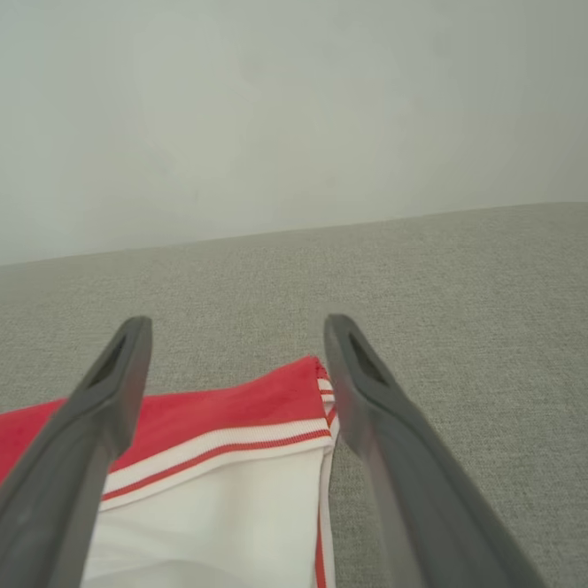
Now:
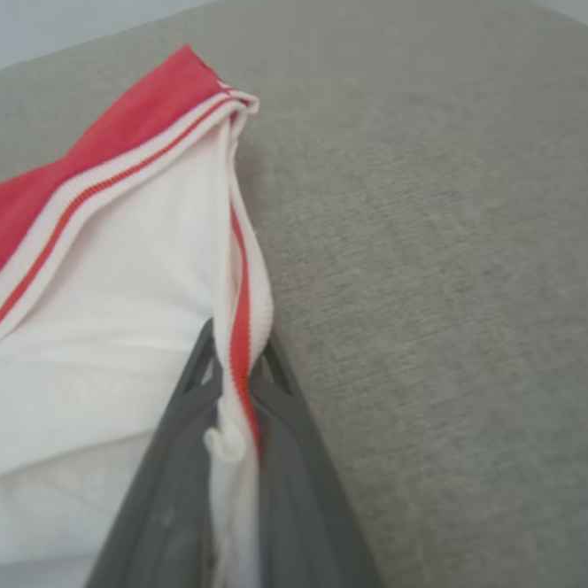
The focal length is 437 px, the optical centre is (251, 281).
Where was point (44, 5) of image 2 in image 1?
[306, 198]
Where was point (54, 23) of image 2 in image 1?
[309, 210]
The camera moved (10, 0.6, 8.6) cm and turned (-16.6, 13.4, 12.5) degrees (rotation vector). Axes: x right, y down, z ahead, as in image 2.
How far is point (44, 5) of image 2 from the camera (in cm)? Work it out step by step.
Match in image 1: (306, 198)
Lens distortion: too large to triangulate
Depth ≈ 39.7 cm
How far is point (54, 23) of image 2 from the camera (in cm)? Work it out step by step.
Match in image 1: (309, 210)
Lens distortion: small
Without the rotation = (309, 210) rotated by (16.6, -13.4, -12.5) degrees = (174, 69)
Parallax in x = 174 − 54 = 120 px
Pixels from centre = 174 − 251 = -77 px
Depth = (focal length × move right − pixels from centre × move ahead) ÷ parallax = (437 × 10 − (-77) × 8.6) ÷ 120 = (4370 − (-662.2)) ÷ 120 = 5032.2 ÷ 120 = 41.9 cm
